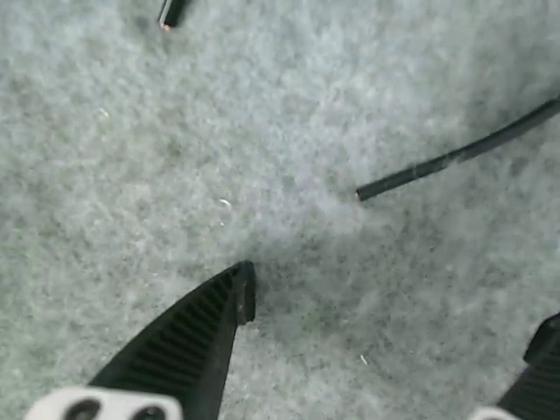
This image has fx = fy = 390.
Input: Compute the depth of point x=141, y=81 in camera coordinates.
Output: 0.101 m.
Input: Depth estimate for point x=10, y=349, please.
Output: 0.124 m.
Input: Please report the distance between the lens and point x=237, y=361.
Output: 0.128 m.
Input: What is the distance between point x=206, y=100 and point x=36, y=283, measured point to point?
Output: 0.075 m.
Input: I need the actual distance from point x=237, y=361 to point x=311, y=199, not the on-screen one.
Output: 0.059 m.
